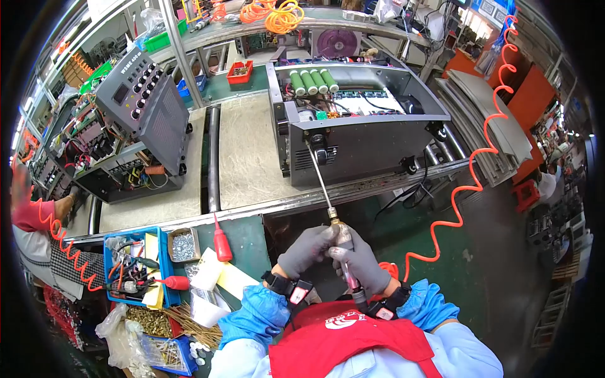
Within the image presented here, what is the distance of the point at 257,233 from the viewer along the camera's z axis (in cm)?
59.5

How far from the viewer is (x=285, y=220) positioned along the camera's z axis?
109.7 centimetres

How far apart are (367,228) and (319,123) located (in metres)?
1.244

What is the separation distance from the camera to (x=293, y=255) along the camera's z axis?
0.362 metres

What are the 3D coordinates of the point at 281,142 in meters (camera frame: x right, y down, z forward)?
(-0.070, -0.132, 0.581)

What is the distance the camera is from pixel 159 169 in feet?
1.910

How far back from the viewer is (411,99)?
64.2 centimetres

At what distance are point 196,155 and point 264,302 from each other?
684 millimetres

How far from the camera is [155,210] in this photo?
62.2 centimetres

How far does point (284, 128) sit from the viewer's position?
45.3cm

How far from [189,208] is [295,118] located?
53.4 cm

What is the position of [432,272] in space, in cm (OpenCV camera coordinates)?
(116.7, 79.9, 134.8)

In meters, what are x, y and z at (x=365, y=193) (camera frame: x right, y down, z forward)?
(0.241, 0.033, 0.738)

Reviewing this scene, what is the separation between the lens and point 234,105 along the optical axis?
0.888 metres

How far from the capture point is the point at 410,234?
1444mm

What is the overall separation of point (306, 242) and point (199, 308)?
15.49 inches

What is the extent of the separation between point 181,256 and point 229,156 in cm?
43.7

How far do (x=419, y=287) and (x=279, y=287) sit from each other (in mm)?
292
